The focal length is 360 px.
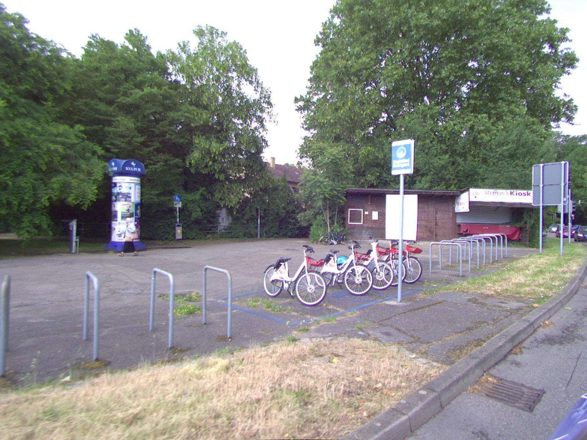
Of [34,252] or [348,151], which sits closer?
[34,252]

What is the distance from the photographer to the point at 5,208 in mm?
13541

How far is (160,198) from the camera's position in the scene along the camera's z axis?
20.5m

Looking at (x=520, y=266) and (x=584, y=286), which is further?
(x=520, y=266)

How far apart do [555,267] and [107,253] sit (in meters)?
16.6

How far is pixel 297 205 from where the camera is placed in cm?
3015

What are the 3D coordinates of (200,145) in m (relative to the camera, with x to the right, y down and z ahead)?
(-5.61, -4.34, 21.94)

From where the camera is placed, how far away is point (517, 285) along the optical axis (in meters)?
8.09

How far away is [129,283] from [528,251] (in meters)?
15.9

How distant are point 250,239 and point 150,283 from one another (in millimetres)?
16920

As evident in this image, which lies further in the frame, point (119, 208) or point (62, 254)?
point (119, 208)

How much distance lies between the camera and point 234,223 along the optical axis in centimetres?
2602

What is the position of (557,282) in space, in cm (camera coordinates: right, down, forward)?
(593, 135, 809)

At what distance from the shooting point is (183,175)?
27.3 meters

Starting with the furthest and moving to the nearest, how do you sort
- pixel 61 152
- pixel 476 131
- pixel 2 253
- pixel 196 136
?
pixel 476 131, pixel 196 136, pixel 61 152, pixel 2 253

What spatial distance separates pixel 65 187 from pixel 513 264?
677 inches

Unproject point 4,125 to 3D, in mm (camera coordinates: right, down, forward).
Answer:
(-10901, -3443, 13959)

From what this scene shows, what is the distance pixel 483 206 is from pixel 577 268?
31.8 feet

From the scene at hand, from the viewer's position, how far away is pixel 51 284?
8.54m

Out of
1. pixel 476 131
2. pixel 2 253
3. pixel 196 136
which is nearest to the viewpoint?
pixel 2 253

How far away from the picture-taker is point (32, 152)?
581 inches

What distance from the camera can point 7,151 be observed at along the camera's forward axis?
14.3m

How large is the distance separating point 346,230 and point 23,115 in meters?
15.8
